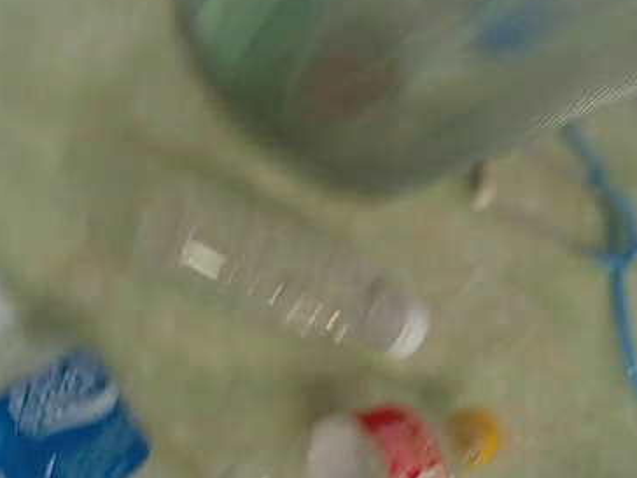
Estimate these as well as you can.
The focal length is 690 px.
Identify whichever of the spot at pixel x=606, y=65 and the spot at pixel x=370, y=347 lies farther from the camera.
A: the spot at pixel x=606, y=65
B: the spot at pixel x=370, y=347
B
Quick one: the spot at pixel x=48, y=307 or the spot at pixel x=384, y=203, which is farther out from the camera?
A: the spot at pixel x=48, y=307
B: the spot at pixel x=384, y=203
B
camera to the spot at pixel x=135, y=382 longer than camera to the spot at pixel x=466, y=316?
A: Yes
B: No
B
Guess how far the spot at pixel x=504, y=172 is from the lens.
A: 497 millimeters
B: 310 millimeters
A
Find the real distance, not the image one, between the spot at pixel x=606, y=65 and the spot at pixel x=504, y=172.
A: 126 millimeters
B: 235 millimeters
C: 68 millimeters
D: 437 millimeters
B
